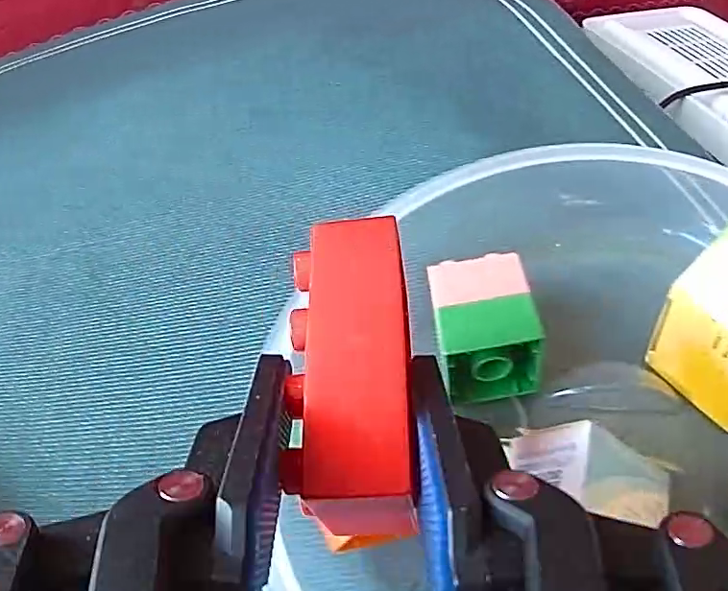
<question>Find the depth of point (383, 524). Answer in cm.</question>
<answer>approx. 11.2 centimeters</answer>
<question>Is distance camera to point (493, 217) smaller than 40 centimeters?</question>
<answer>yes</answer>
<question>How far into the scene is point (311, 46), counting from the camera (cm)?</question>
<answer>approx. 40.5 centimeters</answer>
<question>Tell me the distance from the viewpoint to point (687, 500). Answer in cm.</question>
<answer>approx. 16.1 centimeters</answer>
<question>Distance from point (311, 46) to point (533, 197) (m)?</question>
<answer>approx. 0.251 meters</answer>
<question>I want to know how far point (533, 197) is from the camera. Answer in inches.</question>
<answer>approx. 9.0 inches</answer>
